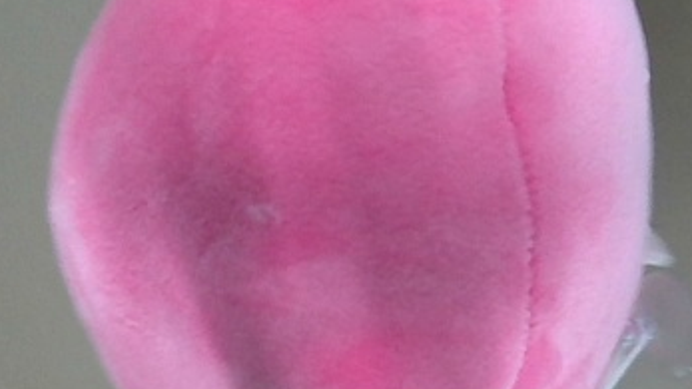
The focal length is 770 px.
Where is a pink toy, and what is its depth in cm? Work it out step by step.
Position in the image: (347, 202)
Edge pixels: (52, 192), (648, 174)
Apparent size = sqrt((648 - 52)^2 + (192 - 174)^2) = 596 px
True size: about 11.8 cm
Depth = focal length * true size / apparent size = 770 * 11.8 / 596 = 15.2 cm
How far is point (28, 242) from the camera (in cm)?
52.7
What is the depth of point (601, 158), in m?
0.15
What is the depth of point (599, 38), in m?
0.15
